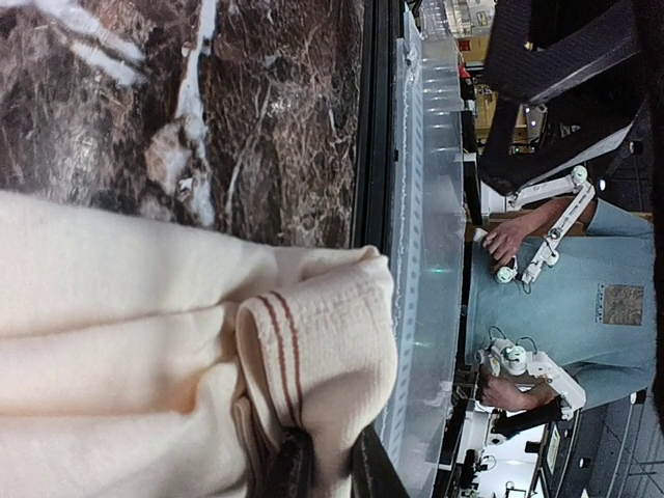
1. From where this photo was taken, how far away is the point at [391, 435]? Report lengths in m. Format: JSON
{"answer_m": 0.218}
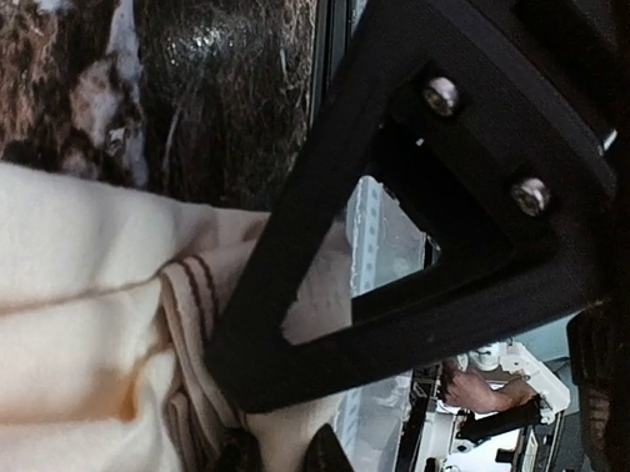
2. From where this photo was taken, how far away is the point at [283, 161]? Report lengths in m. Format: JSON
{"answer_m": 0.137}
